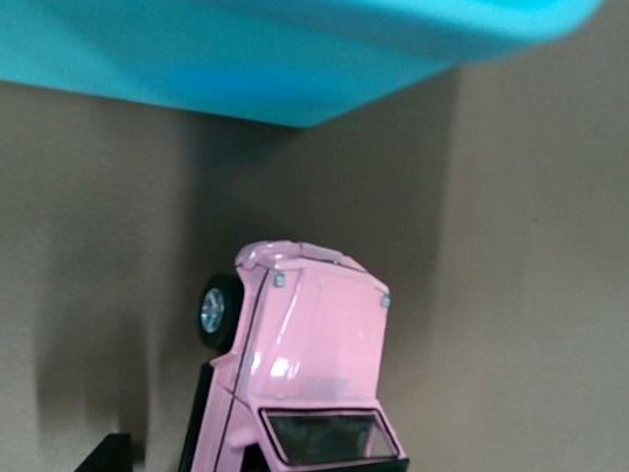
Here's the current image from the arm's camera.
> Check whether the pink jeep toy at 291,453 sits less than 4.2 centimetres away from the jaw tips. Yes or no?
no
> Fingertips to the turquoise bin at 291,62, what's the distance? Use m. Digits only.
0.128
